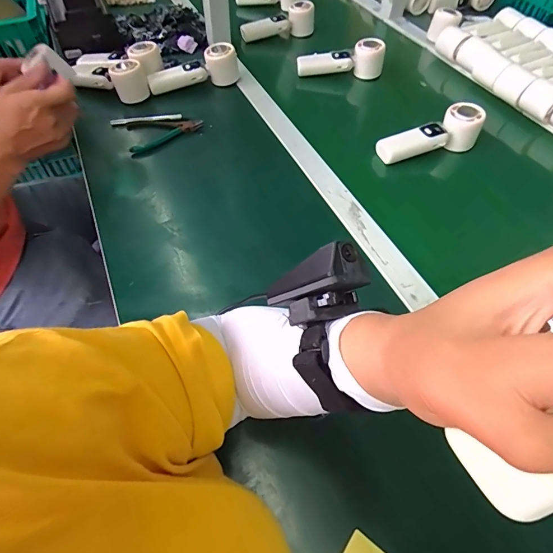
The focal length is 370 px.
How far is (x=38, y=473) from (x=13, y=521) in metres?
0.017

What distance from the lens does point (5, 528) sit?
15.2cm

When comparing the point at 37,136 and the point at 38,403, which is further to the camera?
the point at 37,136

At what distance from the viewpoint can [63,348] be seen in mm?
198

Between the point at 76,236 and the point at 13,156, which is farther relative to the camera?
the point at 76,236

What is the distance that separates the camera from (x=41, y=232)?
2.316 ft

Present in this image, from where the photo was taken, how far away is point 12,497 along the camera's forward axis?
15.6 cm

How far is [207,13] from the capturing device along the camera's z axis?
0.700m

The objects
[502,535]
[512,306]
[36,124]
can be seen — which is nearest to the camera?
[512,306]

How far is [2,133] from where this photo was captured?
1.422 feet

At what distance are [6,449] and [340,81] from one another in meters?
0.778

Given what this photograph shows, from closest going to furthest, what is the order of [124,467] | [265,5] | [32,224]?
1. [124,467]
2. [32,224]
3. [265,5]

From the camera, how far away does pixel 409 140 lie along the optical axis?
0.558 meters

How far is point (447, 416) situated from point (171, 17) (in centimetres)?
93.6

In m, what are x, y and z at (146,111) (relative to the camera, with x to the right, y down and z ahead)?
(-0.232, -0.296, 0.649)

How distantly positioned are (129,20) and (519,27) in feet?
2.716

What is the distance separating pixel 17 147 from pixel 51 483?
0.433m

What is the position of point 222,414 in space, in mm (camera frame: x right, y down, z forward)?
(-39, 98, 273)

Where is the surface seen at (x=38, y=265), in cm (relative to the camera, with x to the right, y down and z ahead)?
(-43.5, -2.1, 67.8)

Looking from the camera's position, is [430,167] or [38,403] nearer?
[38,403]

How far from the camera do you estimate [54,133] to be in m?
0.466

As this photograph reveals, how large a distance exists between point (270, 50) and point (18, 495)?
0.948m

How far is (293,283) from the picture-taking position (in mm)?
237
